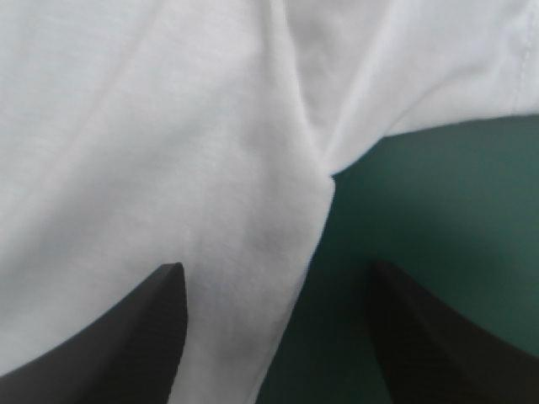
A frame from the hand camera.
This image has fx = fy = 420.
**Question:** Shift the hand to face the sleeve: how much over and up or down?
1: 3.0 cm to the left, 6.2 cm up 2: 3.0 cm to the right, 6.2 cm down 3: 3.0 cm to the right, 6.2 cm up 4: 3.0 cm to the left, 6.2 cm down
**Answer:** 3

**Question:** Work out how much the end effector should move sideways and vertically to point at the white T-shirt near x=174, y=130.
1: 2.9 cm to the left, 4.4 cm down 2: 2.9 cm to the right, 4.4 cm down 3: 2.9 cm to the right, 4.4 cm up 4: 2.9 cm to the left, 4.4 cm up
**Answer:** 4

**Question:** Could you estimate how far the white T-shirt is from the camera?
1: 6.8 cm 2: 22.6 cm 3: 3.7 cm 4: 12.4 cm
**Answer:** 4

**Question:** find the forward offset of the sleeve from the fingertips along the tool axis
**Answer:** 1.3 cm

